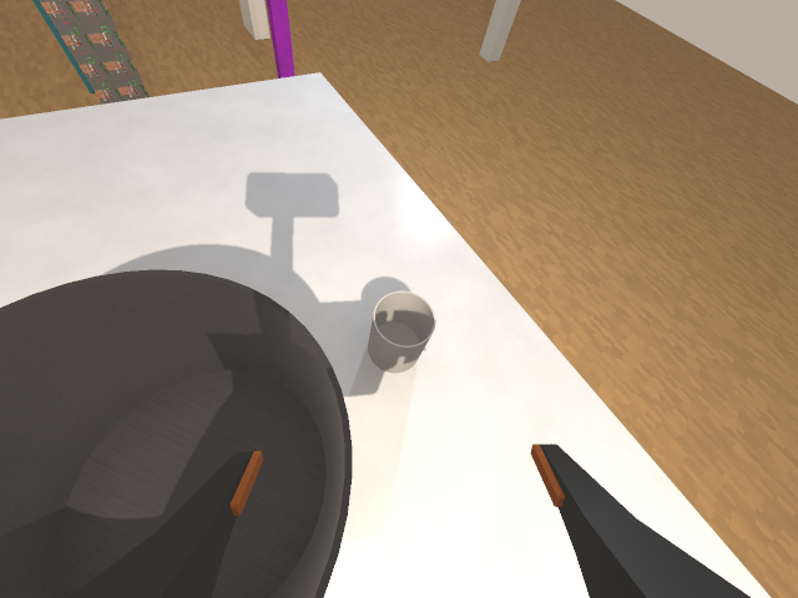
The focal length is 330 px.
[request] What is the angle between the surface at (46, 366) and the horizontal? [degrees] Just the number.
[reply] 87
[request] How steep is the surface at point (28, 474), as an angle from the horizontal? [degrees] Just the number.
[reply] 80
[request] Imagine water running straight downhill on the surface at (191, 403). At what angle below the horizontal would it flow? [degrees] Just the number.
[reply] 0
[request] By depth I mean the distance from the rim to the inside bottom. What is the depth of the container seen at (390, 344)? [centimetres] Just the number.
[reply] 5.7
